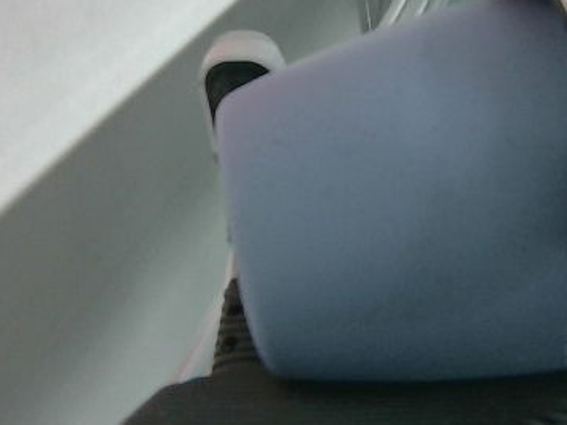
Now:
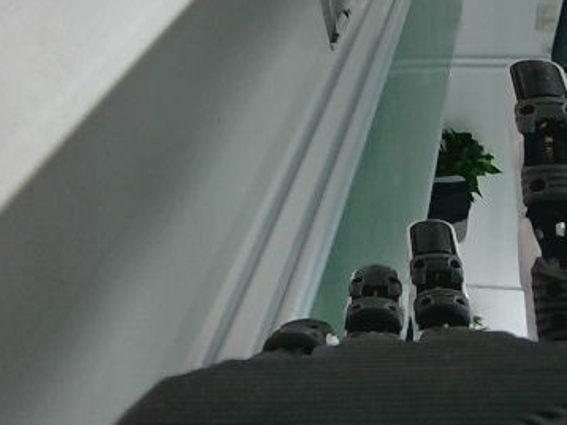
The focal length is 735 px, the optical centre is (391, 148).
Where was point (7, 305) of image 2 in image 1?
[41, 266]
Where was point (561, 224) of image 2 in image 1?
moved
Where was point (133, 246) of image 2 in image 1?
[168, 231]
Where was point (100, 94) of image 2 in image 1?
[143, 75]
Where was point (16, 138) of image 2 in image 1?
[60, 103]
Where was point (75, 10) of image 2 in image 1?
out of view
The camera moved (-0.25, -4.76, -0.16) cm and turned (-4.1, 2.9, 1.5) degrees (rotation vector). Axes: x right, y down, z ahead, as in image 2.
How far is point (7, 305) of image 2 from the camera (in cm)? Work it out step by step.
In image 1: (41, 266)
Lens distortion: small
With the camera's turn undone = (41, 266) rotated by (4.1, -2.9, -1.5) degrees = (0, 225)
Parallax in y = 225 - 305 = -80 px
Pixels from centre = 225 - 148 = 77 px
Depth = (focal length × move down - pixels from centre × move ahead) / parallax = (735 × (-4.76) - 77 × (-0.16)) / (-80) = (-3498.6 - (-12.32)) / (-80) = -3486.28 / (-80) = 43.6 cm
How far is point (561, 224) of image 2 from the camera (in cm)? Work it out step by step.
In image 1: it moved, so can't triangulate
Depth ≈ 18.0 cm
